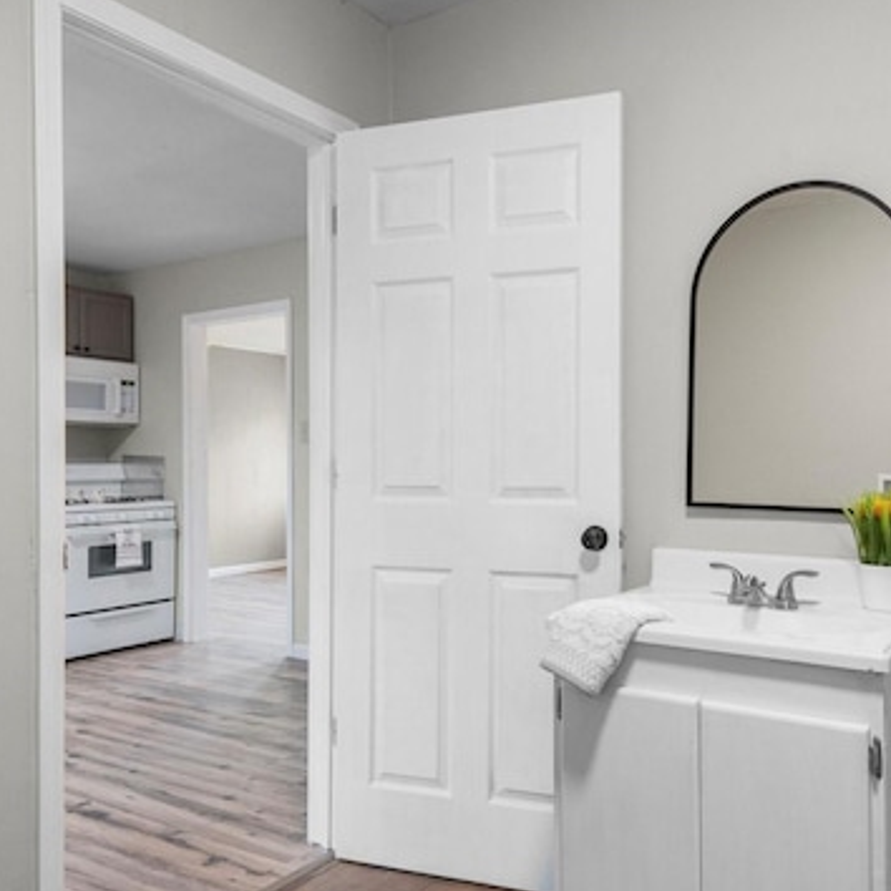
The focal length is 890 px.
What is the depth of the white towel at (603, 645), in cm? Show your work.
Endpoints: (629, 595), (557, 679)
Actual size ≈ 22.2 cm
Size in the image = sqrt((629 - 557)^2 + (679 - 595)^2) = 111 px
Distance from the camera = focal length * actual size / size in the image = 890 * 22.2 / 111 = 178.0 cm
